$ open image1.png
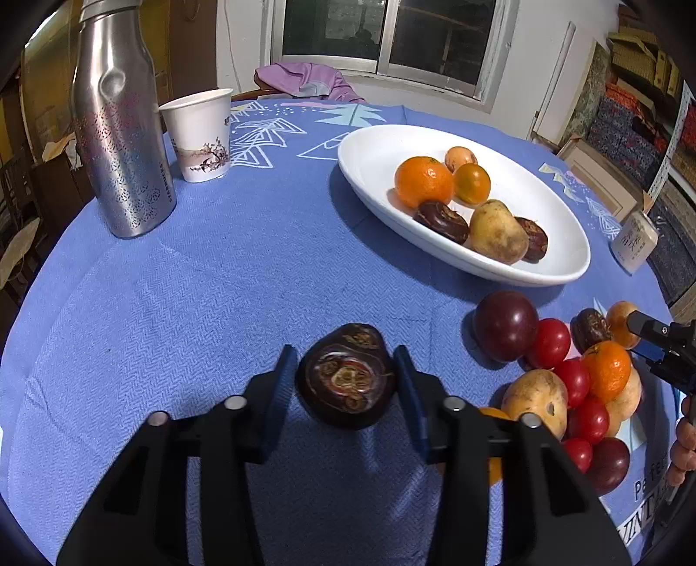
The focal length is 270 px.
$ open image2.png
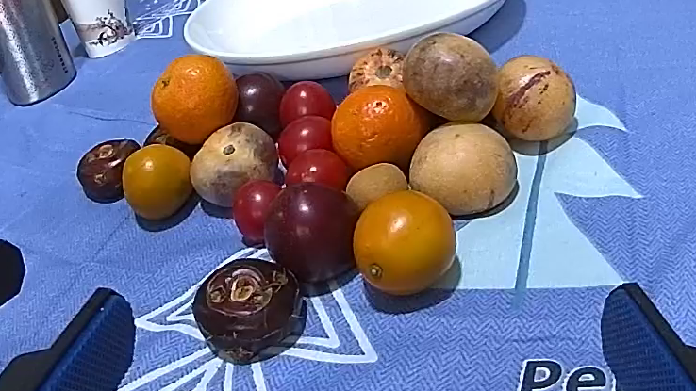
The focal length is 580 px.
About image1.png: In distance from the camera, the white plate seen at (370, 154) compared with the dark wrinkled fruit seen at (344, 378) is farther.
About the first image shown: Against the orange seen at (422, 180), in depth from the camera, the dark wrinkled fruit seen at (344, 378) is closer.
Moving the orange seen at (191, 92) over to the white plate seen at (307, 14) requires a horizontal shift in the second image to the right.
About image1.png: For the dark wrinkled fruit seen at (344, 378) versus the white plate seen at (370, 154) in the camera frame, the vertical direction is down.
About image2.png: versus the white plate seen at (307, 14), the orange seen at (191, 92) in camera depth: closer
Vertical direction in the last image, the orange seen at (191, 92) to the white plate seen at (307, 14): up.
